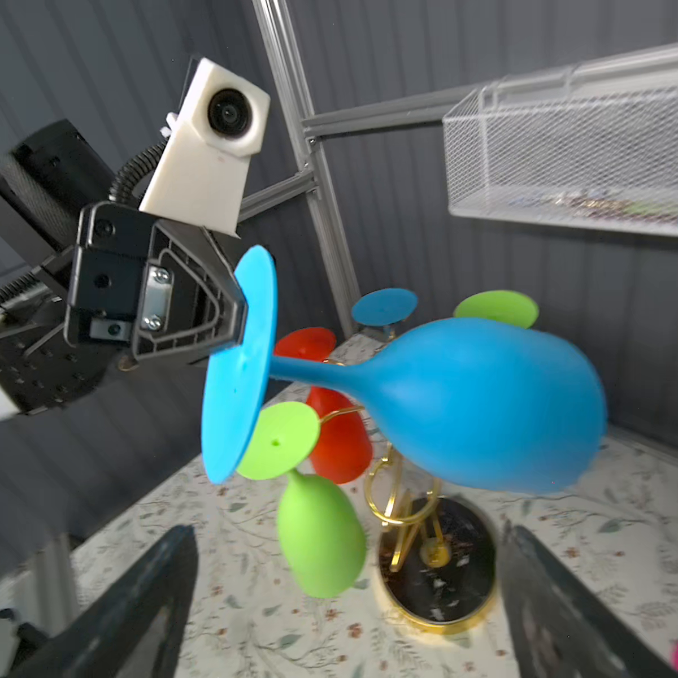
side offset from the gripper to the bowl @ x=473, y=404 ... Right 0.051m
approach-axis distance from the gripper tips to the bowl @ x=473, y=404 ... 0.061m
